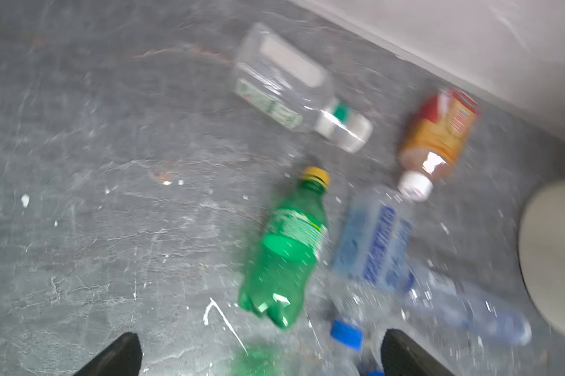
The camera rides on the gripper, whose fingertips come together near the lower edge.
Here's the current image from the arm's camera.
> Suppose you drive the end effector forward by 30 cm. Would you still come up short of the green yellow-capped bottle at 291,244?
no
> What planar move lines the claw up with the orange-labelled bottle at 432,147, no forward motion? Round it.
20 cm to the right and 1 cm up
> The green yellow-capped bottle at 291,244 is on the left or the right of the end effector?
right
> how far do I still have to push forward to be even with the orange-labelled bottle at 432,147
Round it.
23 cm
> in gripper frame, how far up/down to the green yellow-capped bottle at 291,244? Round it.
5 cm down
